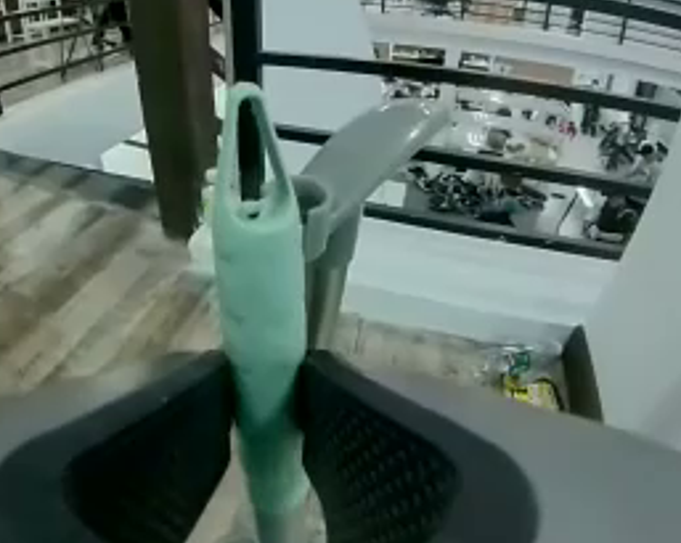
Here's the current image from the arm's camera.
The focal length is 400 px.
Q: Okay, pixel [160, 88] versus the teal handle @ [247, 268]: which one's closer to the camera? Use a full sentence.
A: Of pixel [160, 88] and the teal handle @ [247, 268], the camera is closer to the teal handle @ [247, 268].
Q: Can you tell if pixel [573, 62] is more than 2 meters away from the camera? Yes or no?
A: yes
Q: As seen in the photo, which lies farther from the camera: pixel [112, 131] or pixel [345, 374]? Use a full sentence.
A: Between pixel [112, 131] and pixel [345, 374], the one lying at greater depth is pixel [112, 131].
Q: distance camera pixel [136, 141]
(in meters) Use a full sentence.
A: Measured from the camera, pixel [136, 141] is 2.54 meters away.
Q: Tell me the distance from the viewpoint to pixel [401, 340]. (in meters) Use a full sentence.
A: The distance from the camera to pixel [401, 340] is 0.97 meters.
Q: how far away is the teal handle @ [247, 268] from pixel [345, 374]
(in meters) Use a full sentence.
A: The distance separating pixel [345, 374] and the teal handle @ [247, 268] is roughly 0.04 meters.
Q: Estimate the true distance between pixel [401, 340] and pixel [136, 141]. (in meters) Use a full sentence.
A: The Euclidean distance from pixel [401, 340] to pixel [136, 141] measures 2.48 meters.
